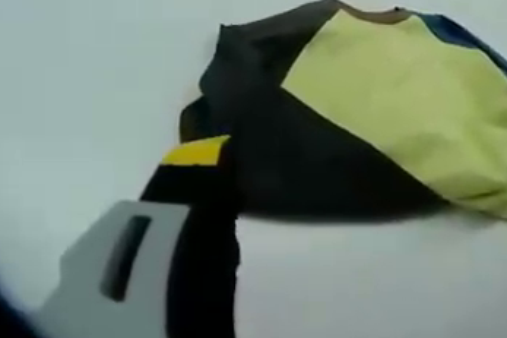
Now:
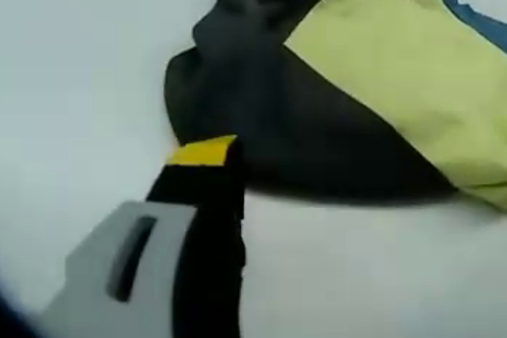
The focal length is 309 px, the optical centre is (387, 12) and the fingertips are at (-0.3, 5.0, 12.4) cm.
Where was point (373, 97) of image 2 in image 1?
[363, 126]
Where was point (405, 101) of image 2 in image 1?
[394, 127]
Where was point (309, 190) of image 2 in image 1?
[304, 213]
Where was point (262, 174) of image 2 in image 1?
[259, 201]
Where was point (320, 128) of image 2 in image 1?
[316, 160]
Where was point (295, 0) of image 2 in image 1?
[287, 42]
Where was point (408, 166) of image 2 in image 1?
[399, 186]
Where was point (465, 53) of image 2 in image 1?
[450, 74]
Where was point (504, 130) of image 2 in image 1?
[490, 145]
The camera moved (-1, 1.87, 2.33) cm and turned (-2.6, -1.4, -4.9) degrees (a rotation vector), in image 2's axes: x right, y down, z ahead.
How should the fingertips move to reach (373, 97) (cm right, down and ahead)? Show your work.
Same point in image 1: (363, 126)
Lens distortion: too large to triangulate
Estimated depth ≈ 21.1 cm
Right of the camera = (x - centre x) × depth / focal length = (373 - 387) × 21.1 / 309 = -1.0 cm
Down from the camera = (y - centre y) × depth / focal length = (97 - 12) × 21.1 / 309 = 5.8 cm
From the fingertips = (right, down, depth) - fingertips = (-1.0, 5.8, 21.1) - (-0.3, 5.0, 12.4) = (-0.7, 0.8, 8.7) cm
Would the fingertips close on that exact spot? no
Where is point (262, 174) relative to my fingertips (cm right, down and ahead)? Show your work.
Same point in image 1: (259, 201)
Lens distortion: too large to triangulate
Estimated depth ≈ 14.0 cm
Right of the camera ≈ -6.7 cm
Down from the camera ≈ 8.7 cm
From the fingertips = (right, down, depth) - fingertips = (-6.7, 8.7, 14.0) - (-0.3, 5.0, 12.4) = (-6.4, 3.7, 1.6) cm
Would the fingertips close on that exact spot? no
